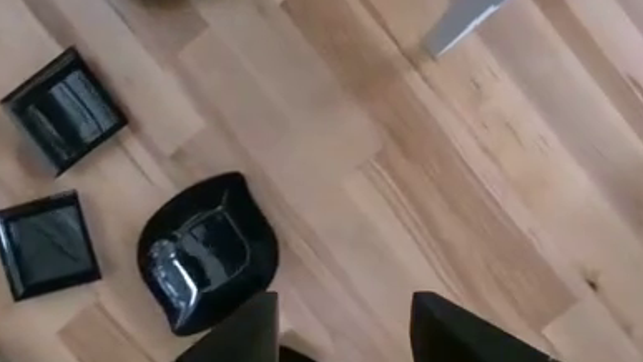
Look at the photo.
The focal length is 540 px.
What's the distance to the spot at pixel [627, 256] from the camera position? 0.387 m
The spot at pixel [78, 4] vs the spot at pixel [489, 349], which is nearer the lens? the spot at pixel [489, 349]
What's the distance from my viewpoint to the spot at pixel [459, 170]? 0.381 m
For this image, determine the depth of the spot at pixel [25, 324]. 0.362 m
How far is the spot at pixel [62, 269] from where the picture was taken? 0.358 m
I'd like the distance from the camera to the spot at pixel [5, 148]. 0.364 m
